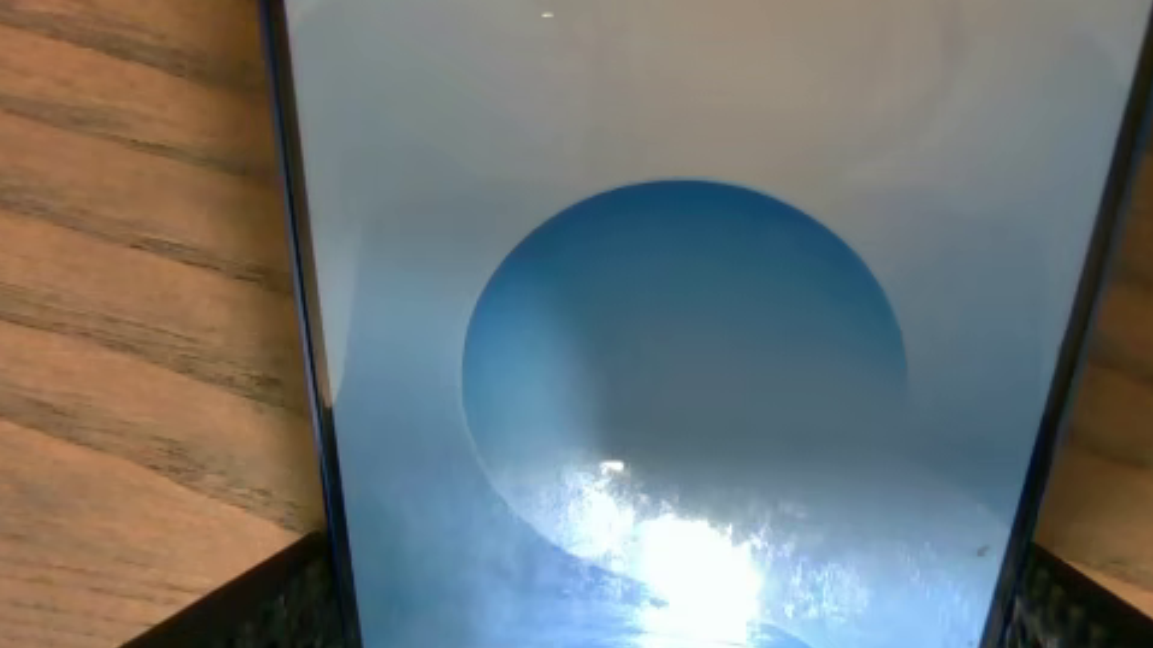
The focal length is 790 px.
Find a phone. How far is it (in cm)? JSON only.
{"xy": [713, 116], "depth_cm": 6.8}
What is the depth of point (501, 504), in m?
0.082
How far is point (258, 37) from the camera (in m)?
0.073
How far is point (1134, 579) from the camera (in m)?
0.097
